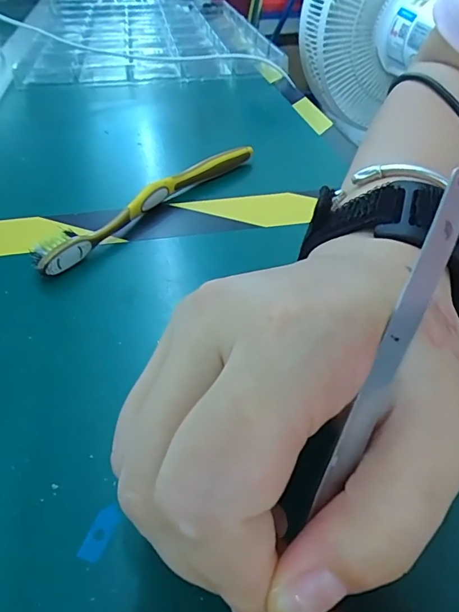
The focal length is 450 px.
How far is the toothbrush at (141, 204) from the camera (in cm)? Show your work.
Opposite edges: (37, 268), (252, 147)
Actual size across the view: about 15.3 cm
Apparent size = sqrt((252 - 37)^2 + (268 - 147)^2) = 247 px
Depth = focal length * actual size / apparent size = 450 * 15.3 / 247 = 27.9 cm
